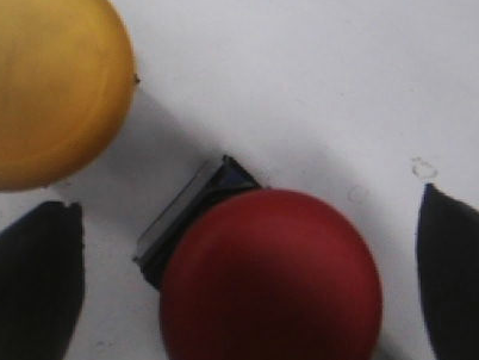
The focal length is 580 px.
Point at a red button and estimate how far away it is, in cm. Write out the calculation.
Pixel: (272, 296)
Edges: (161, 302), (381, 302)
Size in pixels = 381 - 161 = 220 px
True size ≈ 3.8 cm
Depth = focal length · true size / size in pixels = 580 · 3.8 / 220 = 10.0 cm
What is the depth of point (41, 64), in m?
0.092
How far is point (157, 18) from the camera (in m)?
0.171
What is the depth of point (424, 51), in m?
0.189
